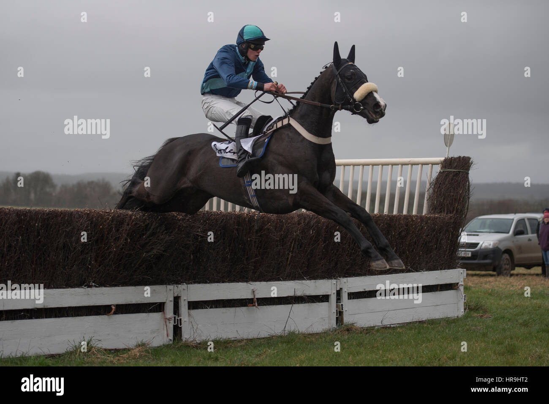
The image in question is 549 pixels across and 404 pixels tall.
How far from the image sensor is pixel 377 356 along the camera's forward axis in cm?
582

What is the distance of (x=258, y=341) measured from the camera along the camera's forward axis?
21.6 feet

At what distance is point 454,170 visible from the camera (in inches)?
367

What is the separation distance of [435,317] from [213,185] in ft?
14.0

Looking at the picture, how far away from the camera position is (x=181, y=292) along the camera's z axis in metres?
6.42

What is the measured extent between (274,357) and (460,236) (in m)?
4.82

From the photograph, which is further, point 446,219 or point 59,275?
point 446,219

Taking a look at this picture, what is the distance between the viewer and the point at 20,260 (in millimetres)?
5574

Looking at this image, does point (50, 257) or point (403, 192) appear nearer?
point (50, 257)

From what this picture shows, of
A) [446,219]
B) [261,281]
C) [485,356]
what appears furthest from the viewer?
[446,219]

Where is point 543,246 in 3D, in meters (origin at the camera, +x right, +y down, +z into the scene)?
(7.03, 1.16, 15.01)

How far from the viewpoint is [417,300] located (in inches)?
329

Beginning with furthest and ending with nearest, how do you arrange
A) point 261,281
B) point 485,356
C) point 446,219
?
point 446,219 → point 261,281 → point 485,356

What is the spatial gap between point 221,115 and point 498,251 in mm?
11687

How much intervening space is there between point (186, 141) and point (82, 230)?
179 cm

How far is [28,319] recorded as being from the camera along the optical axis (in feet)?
18.4

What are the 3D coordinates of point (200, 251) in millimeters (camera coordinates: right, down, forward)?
(-860, 579, 6703)

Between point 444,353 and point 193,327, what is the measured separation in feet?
8.89

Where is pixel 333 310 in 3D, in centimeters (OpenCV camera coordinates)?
(76, 140, 740)

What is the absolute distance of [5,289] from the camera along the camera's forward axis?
5438 mm

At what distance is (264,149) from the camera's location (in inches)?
235

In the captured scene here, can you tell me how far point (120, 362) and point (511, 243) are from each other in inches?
542

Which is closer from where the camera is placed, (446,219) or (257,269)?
(257,269)
